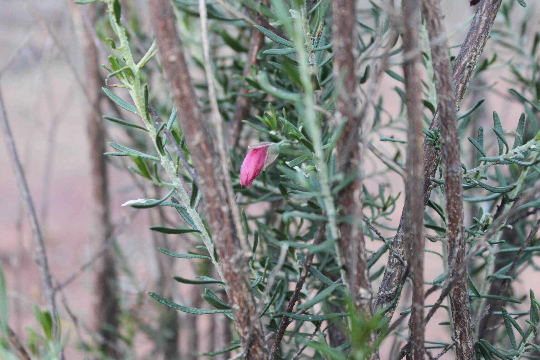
Q: Before I go further, how long is the narrow green leaf at (x=185, y=307)? Give it in inches. Digits only.
A: 1.2
Q: Before I do anything, I need to know how wide the pink flower bud is. Give it in inches. Digits only.
A: 0.4
Q: Give an estimate of the overall length of the pink flower bud. Give it in inches. Digits only.
A: 0.8
Q: How far away does the pink flower bud sit from the point where this was shot? Give it in inches. Digits only.
A: 7.7
